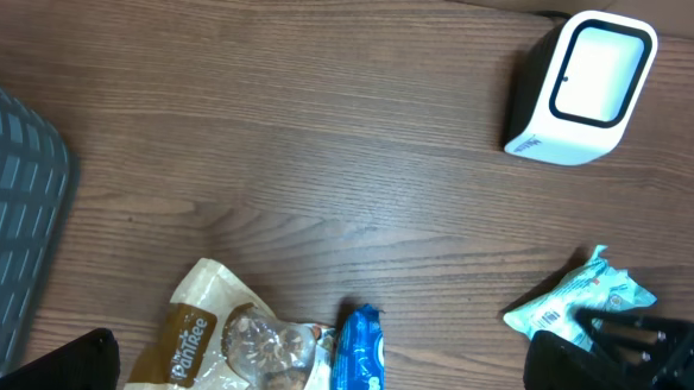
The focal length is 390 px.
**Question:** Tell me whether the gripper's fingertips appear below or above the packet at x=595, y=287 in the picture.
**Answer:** In the picture, the gripper's fingertips are below the packet at x=595, y=287.

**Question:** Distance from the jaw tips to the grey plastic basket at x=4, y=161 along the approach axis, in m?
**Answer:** The grey plastic basket at x=4, y=161 is 0.186 metres ahead.

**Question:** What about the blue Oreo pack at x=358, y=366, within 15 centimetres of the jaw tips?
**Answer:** no

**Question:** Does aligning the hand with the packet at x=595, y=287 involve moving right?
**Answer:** yes

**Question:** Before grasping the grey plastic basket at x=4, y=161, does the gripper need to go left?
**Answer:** yes

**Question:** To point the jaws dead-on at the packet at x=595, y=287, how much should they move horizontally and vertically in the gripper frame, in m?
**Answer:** It's 0.275 metres right and 0.157 metres down in the gripper's frame.

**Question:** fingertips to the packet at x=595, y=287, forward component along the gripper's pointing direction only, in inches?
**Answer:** About 9.3 inches along the axis.

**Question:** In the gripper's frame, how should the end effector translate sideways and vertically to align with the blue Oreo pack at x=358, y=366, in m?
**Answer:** You'd move 0.038 metres right and 0.206 metres down.

